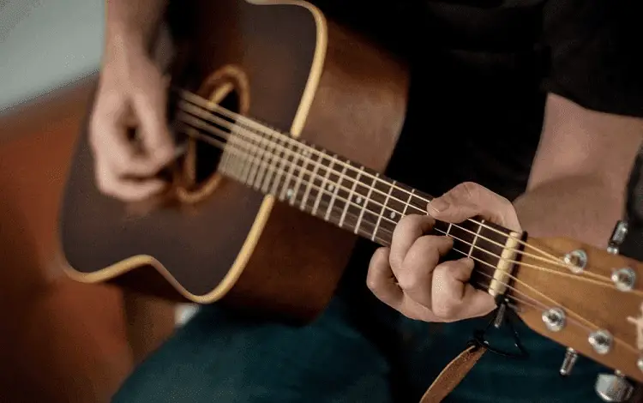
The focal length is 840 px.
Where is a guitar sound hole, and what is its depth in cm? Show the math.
Pixel: (213, 129)
Edges: (189, 202), (234, 65)
Span in pixels = sqrt((234 - 189)**2 + (202 - 65)**2) = 144 px
Real span ~ 13.0 cm
Depth = focal length * real span / span in pixels = 840 * 13.0 / 144 = 75.8 cm
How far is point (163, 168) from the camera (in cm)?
76.2
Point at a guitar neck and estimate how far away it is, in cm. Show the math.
Pixel: (340, 189)
Edges: (178, 117), (510, 264)
Span in pixels = sqrt((510 - 178)**2 + (264 - 117)**2) = 363 px
Real span ~ 28.7 cm
Depth = focal length * real span / span in pixels = 840 * 28.7 / 363 = 66.4 cm
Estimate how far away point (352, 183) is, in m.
0.648
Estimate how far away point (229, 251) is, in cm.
71.1
